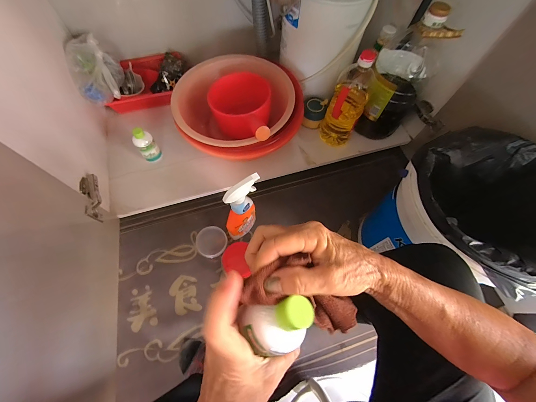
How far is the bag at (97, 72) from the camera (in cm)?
70.1
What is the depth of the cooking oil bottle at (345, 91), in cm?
67.8
